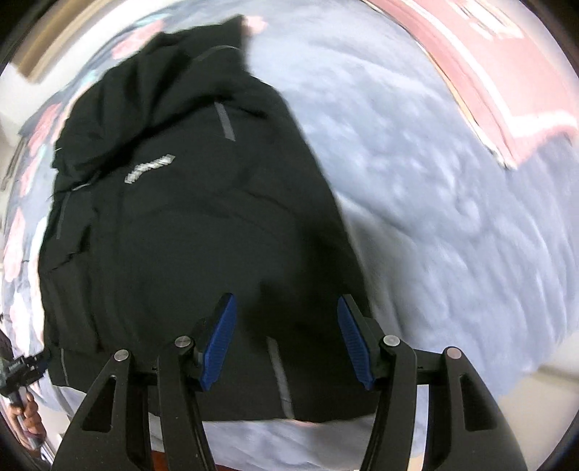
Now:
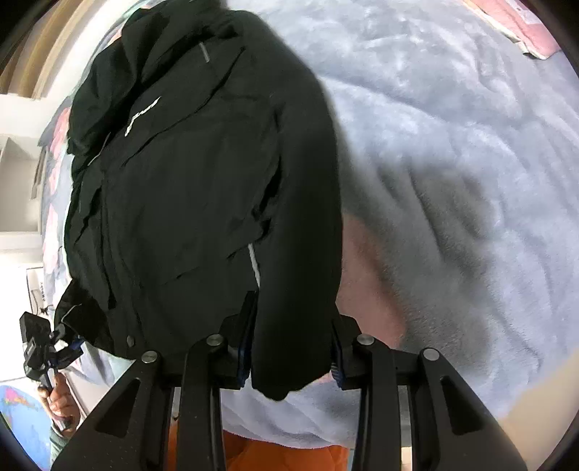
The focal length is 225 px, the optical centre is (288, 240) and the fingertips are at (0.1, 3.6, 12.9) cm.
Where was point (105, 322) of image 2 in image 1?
[89, 364]
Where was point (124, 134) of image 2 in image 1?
[124, 178]
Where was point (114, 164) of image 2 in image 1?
[110, 208]
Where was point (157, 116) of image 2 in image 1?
[170, 180]
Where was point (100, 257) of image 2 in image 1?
[86, 301]
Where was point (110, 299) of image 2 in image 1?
[97, 347]
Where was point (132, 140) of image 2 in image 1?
[136, 193]
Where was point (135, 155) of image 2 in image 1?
[143, 216]
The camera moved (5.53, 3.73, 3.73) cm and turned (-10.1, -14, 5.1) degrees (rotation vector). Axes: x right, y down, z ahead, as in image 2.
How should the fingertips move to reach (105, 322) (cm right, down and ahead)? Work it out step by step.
In image 1: (89, 364)
Lens distortion: too large to triangulate
Estimated depth ≈ 20.5 cm
Right of the camera ≈ -23.9 cm
Down from the camera ≈ 10.6 cm
From the fingertips = (right, down, depth) − fingertips = (-23.9, 10.6, 20.5) − (0.1, 3.6, 12.9) = (-24.0, 7.0, 7.6) cm
Would closing now pinch that exact spot? no
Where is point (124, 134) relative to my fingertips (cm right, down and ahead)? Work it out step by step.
In image 1: (124, 178)
Lens distortion: too large to triangulate
Estimated depth ≈ 19.3 cm
Right of the camera ≈ -19.8 cm
Down from the camera ≈ -12.9 cm
From the fingertips = (right, down, depth) − fingertips = (-19.8, -12.9, 19.3) − (0.1, 3.6, 12.9) = (-19.9, -16.5, 6.4) cm
Would closing now pinch that exact spot? no
